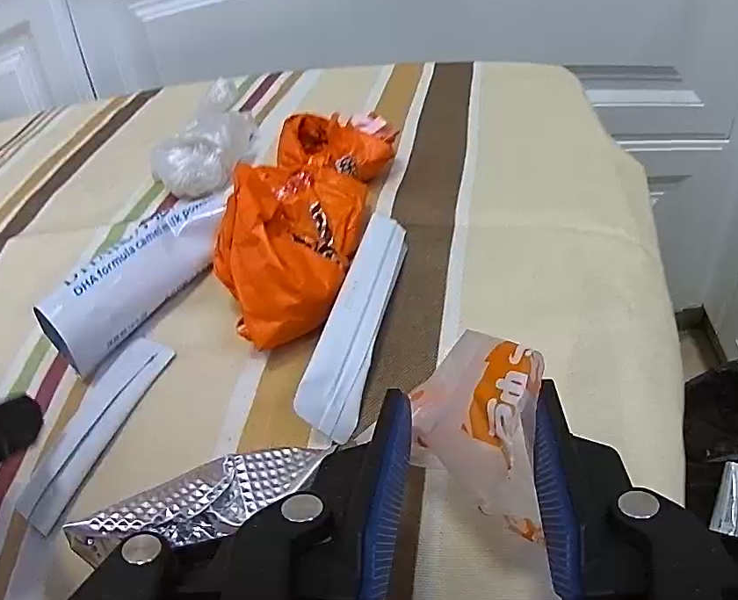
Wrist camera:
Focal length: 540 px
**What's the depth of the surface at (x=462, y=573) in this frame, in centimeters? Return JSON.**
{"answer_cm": 12.7}

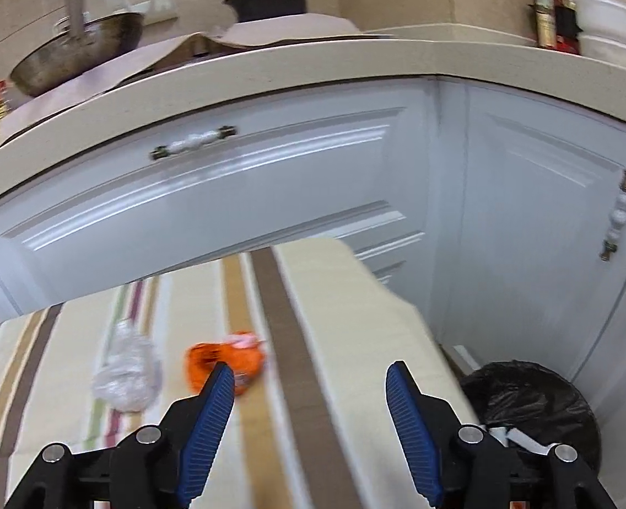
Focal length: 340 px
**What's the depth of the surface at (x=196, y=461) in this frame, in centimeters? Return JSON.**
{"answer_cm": 7.2}

